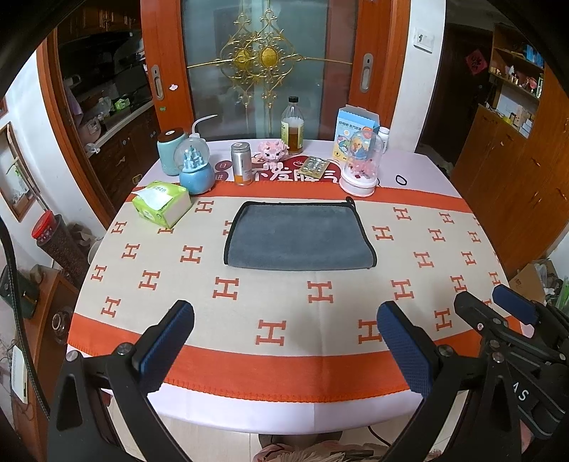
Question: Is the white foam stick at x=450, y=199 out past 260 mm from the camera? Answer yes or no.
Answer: There isn't a white foam stick in this view.

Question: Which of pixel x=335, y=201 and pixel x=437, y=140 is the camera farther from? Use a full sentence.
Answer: Ranking pixel x=335, y=201 and pixel x=437, y=140 by depth, the farther comes out as pixel x=437, y=140.

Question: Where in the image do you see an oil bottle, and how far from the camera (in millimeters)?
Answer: x=292, y=126, 617 mm

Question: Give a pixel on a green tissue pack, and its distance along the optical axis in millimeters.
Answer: x=162, y=203, 447 mm

